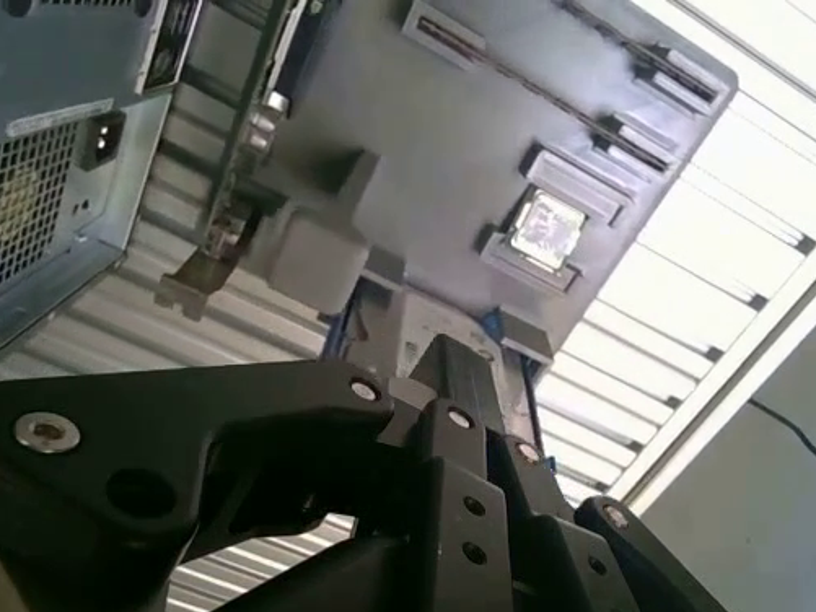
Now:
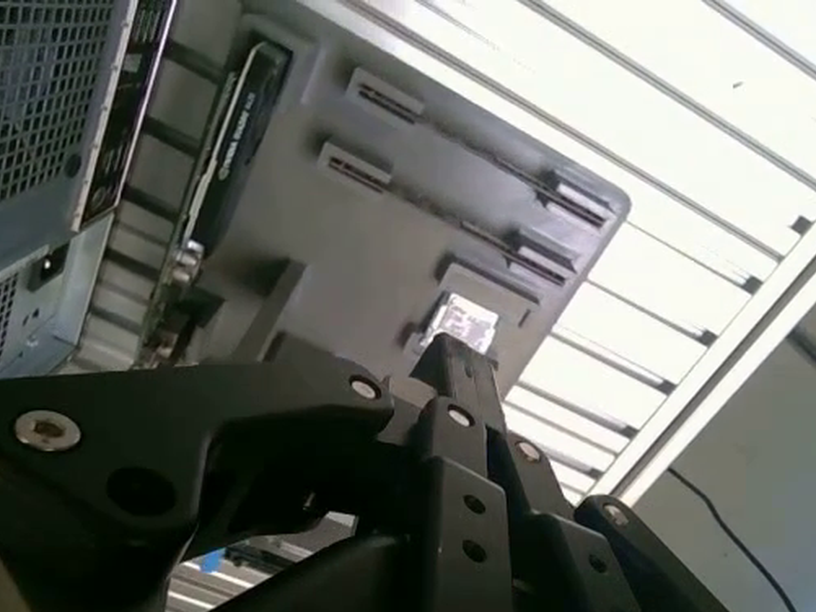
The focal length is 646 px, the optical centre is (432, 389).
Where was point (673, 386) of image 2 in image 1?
[765, 301]
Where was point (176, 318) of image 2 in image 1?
[241, 208]
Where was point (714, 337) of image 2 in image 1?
[813, 244]
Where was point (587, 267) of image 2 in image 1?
[685, 159]
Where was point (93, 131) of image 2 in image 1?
out of view
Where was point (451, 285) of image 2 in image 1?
[539, 177]
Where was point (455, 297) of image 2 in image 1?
[541, 192]
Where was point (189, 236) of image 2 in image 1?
[273, 88]
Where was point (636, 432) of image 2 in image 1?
[720, 354]
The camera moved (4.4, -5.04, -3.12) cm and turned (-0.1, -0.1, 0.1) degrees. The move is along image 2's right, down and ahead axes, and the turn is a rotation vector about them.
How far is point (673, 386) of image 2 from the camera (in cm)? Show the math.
Same point in image 1: (765, 301)
Lens distortion: small
Without the rotation = (765, 301) rotated by (0.1, 0.1, -0.1) degrees = (766, 299)
Disparity in x = 766 - 673 = 93 px
Pixels from centre = 766 - 432 = 334 px
Depth = (focal length * move right - pixels from centre * move ahead) / disparity = (646 * 4.4 - 334 * (-3.12)) / 93 = (2842.4 - (-1042.08)) / 93 = 3884.48 / 93 = 41.8 cm
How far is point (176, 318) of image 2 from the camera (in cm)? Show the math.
Same point in image 1: (241, 208)
Lens distortion: small
Without the rotation = (241, 208) rotated by (0.1, 0.1, -0.1) degrees = (242, 207)
Disparity in y = 207 - 318 = -111 px
Pixels from centre = 207 - 389 = -182 px
Depth = (focal length * move down - pixels from centre * move ahead) / disparity = (646 * (-5.04) - (-182) * (-3.12)) / (-111) = (-3255.84 - 567.84) / (-111) = -3823.68 / (-111) = 34.4 cm
